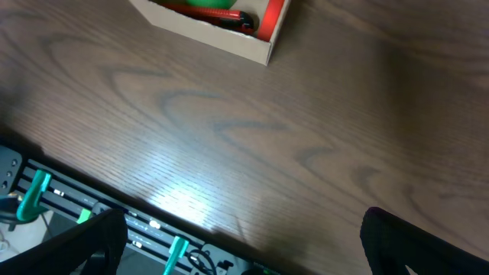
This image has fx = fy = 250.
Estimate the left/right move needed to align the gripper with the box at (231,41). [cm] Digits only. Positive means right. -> -1.5
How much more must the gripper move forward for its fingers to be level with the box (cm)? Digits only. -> 26.7
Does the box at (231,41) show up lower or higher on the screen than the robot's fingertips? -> higher
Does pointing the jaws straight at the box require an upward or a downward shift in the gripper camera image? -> up
